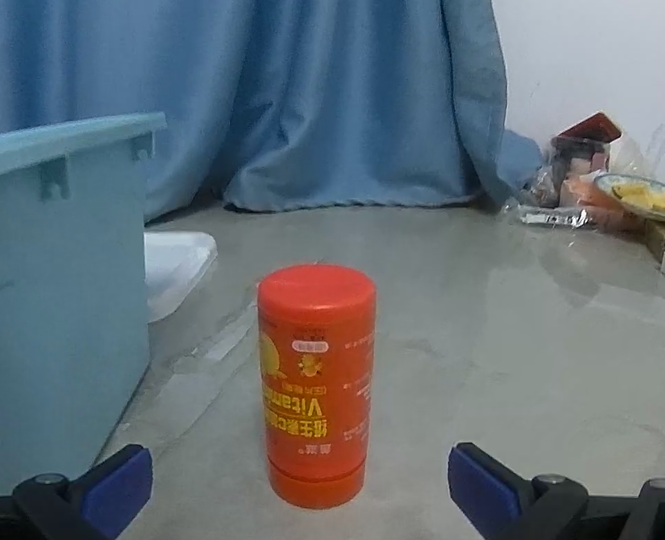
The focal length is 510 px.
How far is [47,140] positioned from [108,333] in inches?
5.29

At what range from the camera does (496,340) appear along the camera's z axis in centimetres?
39.3

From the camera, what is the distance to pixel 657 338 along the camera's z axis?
1.308 feet

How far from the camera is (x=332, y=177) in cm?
84.0

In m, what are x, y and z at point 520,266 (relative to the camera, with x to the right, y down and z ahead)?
(0.219, -0.007, 0.573)

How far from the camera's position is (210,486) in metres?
0.239

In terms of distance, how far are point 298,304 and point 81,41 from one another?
779mm

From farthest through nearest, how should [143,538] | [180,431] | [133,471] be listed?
[180,431], [143,538], [133,471]

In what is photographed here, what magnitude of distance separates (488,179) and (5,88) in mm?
817

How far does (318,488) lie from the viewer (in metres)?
0.222

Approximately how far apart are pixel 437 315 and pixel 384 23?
548 millimetres

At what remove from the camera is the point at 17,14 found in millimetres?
695

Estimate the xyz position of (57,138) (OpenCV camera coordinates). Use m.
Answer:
(-0.100, -0.051, 0.166)

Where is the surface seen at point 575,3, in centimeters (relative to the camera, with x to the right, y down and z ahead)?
(45.1, -50.7, 78.5)

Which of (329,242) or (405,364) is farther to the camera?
(329,242)

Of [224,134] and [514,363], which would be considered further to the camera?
[224,134]

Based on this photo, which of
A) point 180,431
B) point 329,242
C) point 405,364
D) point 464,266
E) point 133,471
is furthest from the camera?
point 329,242

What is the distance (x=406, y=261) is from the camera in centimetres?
57.6

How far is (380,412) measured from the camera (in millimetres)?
303

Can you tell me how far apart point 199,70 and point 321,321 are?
2.051 ft

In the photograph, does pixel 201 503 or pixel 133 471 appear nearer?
pixel 133 471

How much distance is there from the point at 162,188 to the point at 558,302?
21.72 inches

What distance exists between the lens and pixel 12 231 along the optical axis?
163mm
